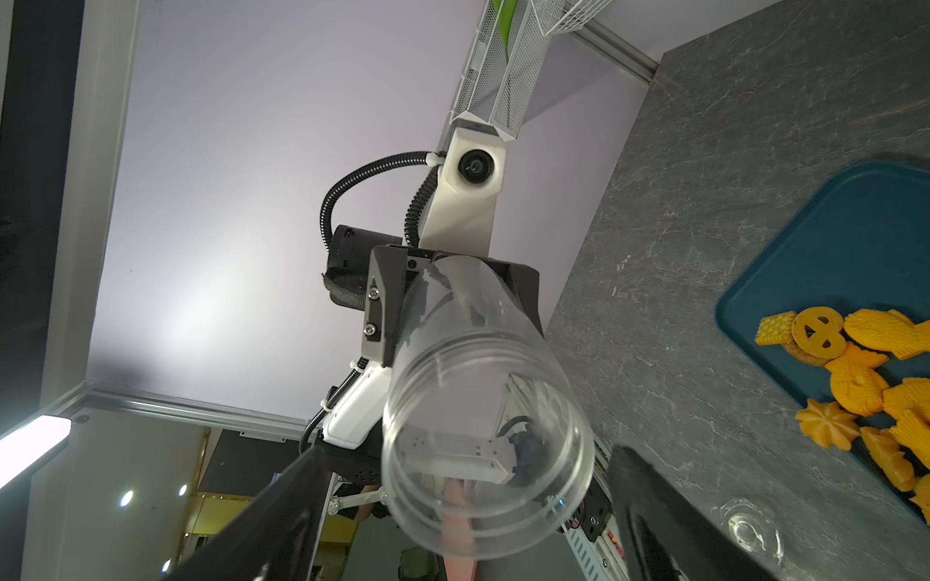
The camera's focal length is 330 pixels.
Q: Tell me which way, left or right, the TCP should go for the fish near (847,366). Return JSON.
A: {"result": "right"}
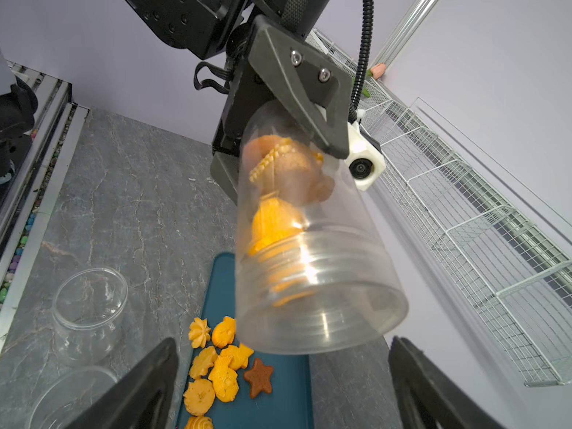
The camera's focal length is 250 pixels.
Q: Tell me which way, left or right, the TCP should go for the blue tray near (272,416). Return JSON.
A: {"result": "left"}
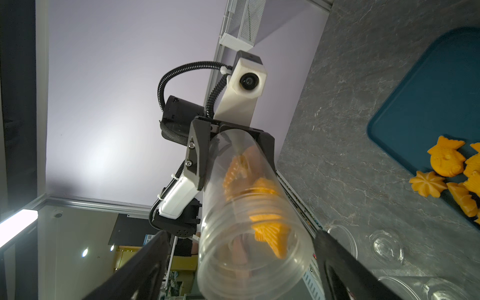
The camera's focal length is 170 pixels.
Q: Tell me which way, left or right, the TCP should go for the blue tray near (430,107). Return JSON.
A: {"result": "right"}
